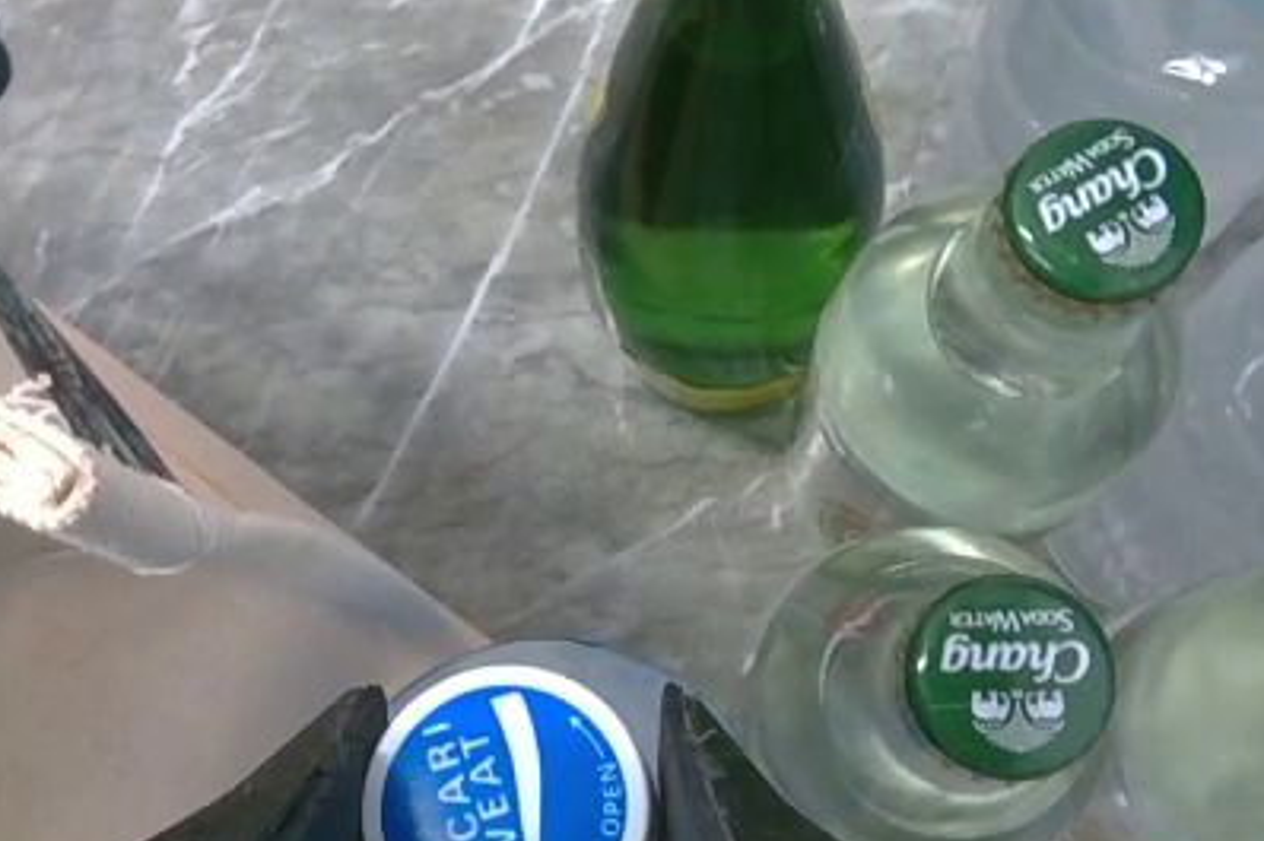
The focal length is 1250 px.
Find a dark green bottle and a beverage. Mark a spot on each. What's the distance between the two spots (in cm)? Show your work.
Dark green bottle: at (735, 163), depth ≈ 22.2 cm
Beverage: at (995, 347), depth ≈ 19.2 cm
Difference in the image plane ≈ 5.3 cm
Depth difference = 22.2 − 19.2 = 3.0 cm
Distance = √(difference in the image plane² + depth difference²) = √(5.3² + 3.0²) = 6.1 cm
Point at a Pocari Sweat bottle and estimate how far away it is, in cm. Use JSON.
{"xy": [509, 791], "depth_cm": 12.7}
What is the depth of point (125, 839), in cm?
16.5
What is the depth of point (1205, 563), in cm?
24.6
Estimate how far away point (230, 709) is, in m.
0.172
